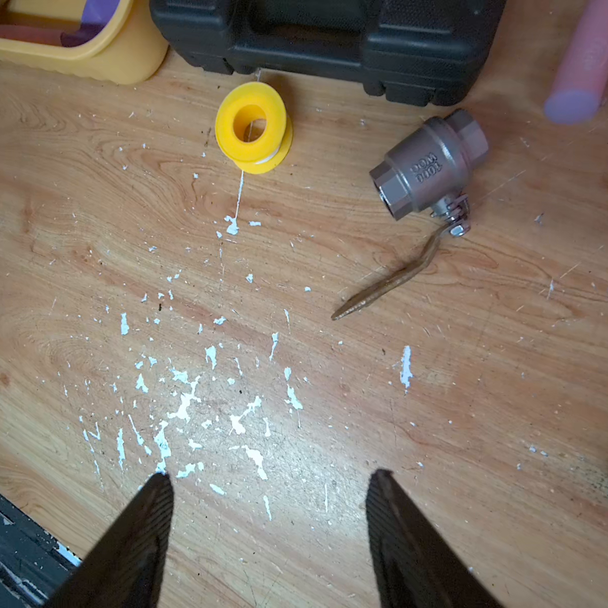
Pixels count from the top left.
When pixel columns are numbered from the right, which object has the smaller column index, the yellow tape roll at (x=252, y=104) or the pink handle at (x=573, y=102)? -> the pink handle
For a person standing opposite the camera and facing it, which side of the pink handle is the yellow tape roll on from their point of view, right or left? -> right
